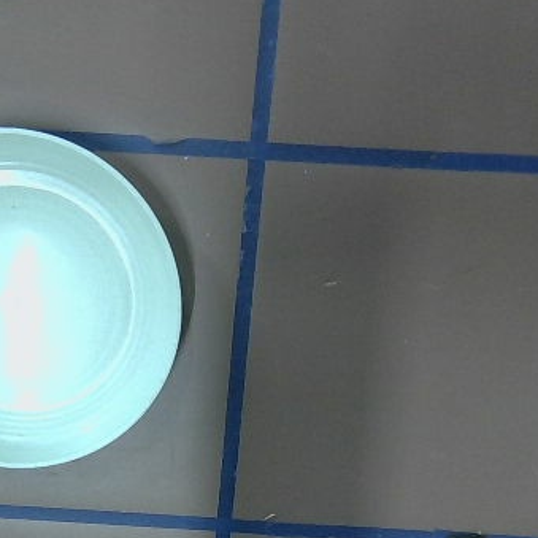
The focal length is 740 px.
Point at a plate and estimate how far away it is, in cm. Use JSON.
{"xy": [11, 302], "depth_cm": 45.0}
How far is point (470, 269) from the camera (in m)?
0.439
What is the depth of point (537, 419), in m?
0.464
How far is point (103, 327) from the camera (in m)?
0.451
